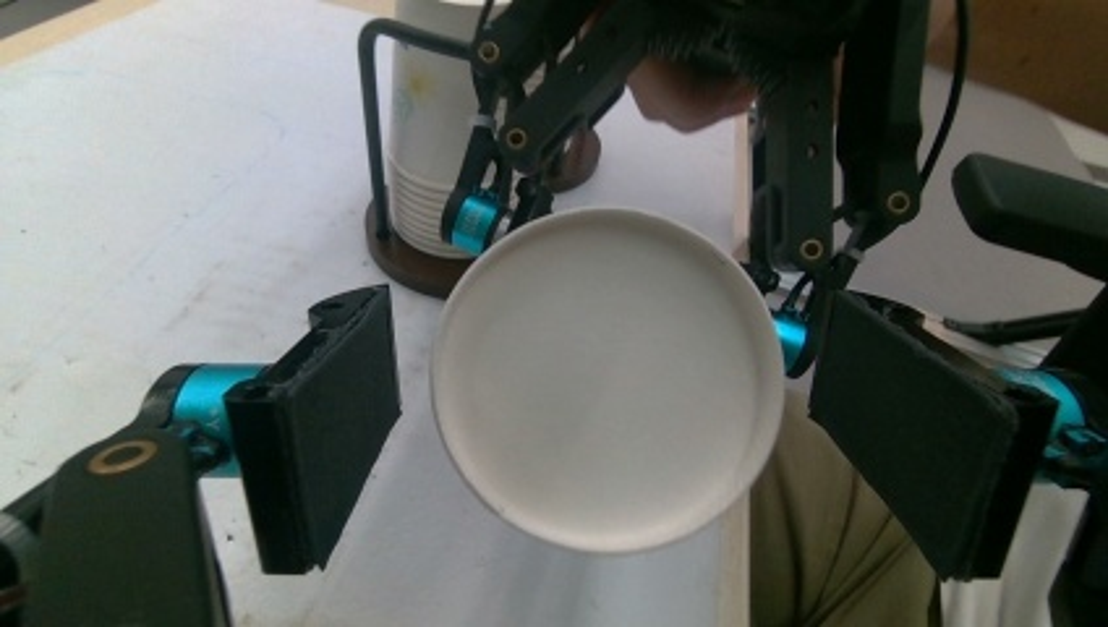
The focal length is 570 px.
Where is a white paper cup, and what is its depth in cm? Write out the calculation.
Pixel: (610, 380)
Endpoints: (432, 381), (782, 381)
Span in pixels = 782 - 432 = 350 px
True span ≈ 6.9 cm
Distance = focal length * true span / span in pixels = 570 * 6.9 / 350 = 11.2 cm
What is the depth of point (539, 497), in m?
0.115
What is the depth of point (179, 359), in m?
0.252
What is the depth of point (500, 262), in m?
0.111
